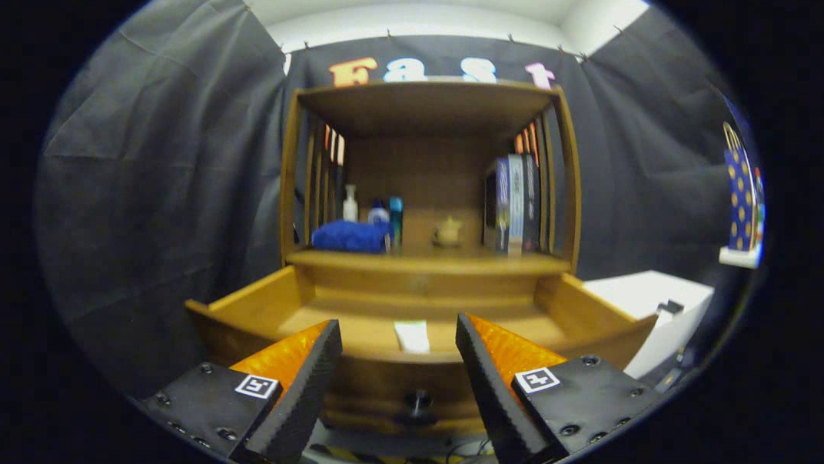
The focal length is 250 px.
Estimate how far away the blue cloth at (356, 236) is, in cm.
61.0
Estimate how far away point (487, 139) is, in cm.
76.9
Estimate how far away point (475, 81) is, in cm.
42.4
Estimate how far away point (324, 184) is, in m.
0.68
